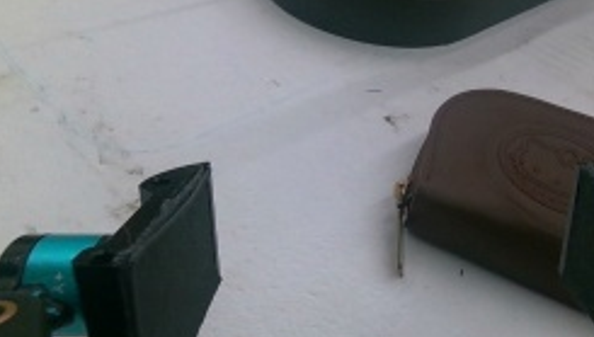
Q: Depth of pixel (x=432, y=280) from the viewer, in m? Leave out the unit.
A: 0.185
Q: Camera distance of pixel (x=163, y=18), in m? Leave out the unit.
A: 0.295
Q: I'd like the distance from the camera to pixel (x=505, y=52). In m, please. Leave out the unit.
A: 0.309
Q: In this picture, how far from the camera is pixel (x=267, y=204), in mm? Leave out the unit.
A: 203
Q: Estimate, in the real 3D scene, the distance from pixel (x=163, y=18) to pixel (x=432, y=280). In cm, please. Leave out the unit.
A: 20.3
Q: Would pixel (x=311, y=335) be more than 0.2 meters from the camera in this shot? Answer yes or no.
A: No.
